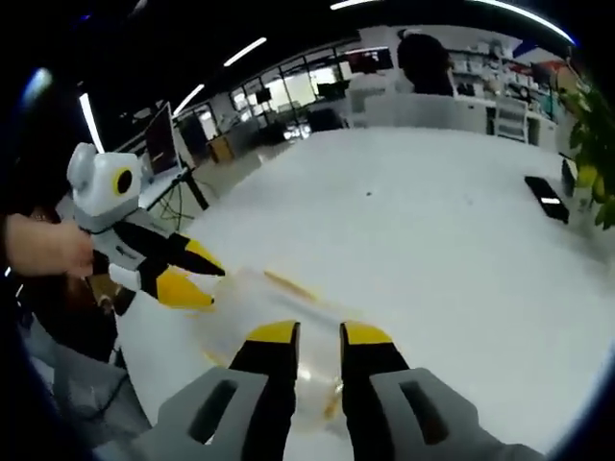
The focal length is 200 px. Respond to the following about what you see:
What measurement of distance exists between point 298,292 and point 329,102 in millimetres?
4638

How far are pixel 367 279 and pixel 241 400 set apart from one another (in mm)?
228

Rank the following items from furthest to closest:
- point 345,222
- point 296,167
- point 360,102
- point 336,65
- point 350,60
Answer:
1. point 336,65
2. point 350,60
3. point 360,102
4. point 296,167
5. point 345,222

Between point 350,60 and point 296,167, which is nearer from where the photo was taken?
point 296,167

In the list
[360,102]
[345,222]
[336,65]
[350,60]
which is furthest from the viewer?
[336,65]

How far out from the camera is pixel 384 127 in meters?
0.812

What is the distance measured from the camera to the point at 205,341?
0.762ft

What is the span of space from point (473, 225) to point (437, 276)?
12.8cm

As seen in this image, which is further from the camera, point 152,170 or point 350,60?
point 350,60

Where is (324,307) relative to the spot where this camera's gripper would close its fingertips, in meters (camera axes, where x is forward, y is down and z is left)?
(0.111, 0.035, 0.001)

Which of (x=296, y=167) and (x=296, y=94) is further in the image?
(x=296, y=94)

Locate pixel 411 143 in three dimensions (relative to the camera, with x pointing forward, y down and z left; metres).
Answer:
(0.578, -0.301, -0.317)

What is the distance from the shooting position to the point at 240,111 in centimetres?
454.0

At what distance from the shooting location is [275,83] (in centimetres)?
417.9

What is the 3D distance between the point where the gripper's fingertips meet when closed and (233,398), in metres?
0.093

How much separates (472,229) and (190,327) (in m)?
0.476

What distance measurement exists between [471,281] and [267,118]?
5.389 meters

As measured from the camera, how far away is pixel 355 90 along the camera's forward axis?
1654 millimetres

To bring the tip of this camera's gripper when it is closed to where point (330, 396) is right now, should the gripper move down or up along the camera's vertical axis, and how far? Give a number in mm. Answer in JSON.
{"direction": "down", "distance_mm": 105}

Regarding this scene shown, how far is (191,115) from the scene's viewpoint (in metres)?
3.922

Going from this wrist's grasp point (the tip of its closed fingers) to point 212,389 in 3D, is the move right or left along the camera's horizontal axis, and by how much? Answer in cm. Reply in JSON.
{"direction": "left", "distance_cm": 4.4}

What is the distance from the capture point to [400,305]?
0.693ft

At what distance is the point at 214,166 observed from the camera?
454.0 cm

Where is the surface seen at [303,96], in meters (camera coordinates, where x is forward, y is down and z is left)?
(4.283, -3.458, 0.331)

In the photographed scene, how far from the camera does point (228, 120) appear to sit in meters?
4.507

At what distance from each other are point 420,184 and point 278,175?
1.411ft

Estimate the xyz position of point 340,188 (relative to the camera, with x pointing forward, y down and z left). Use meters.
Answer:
(0.450, -0.102, -0.055)
